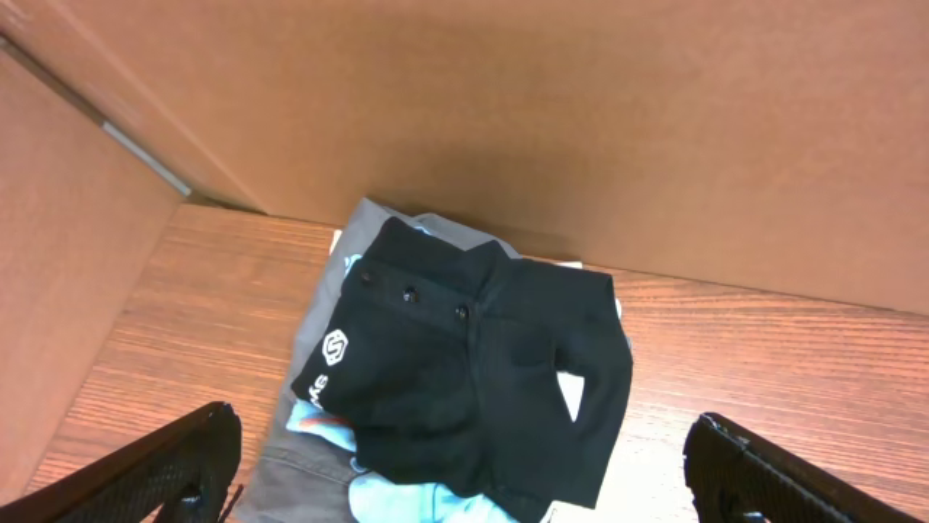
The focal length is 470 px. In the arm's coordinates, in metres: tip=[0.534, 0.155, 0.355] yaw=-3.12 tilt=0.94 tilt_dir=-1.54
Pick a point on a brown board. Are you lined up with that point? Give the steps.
Brown board: at (682, 138)
Where the gripper would land if lowered straight down: (466, 485)
Error right in the picture ≈ 0.136 m
Error up in the picture ≈ 0.195 m
Picture right, in the arm's axes = (cos(yaw), sin(yaw)) = (cos(-3.12), sin(-3.12)) = (-1.000, -0.022)
Picture up, in the arm's axes = (-sin(yaw), cos(yaw)) = (0.022, -1.000)
Move = error right × picture right + error up × picture up = 0.136 × (-1.000, -0.022) + 0.195 × (0.022, -1.000) = (-0.132, -0.198) m
Target = tip + move = (0.534, 0.155) + (-0.132, -0.198) = (0.402, -0.043) m
Length of the move = √((-0.132)² + (-0.198)²) = 0.238 m
Lined up (within 0.02 m)? 0.238 ≥ 0.02, so no
